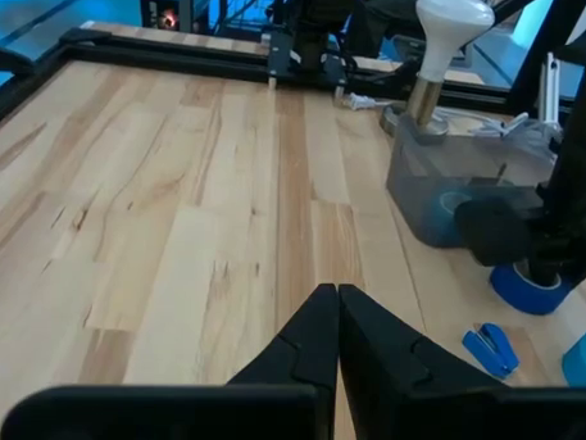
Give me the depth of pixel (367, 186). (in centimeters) 48.0 centimetres.
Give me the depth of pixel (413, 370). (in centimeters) 6.2 centimetres.
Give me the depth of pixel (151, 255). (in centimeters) 35.4 centimetres.
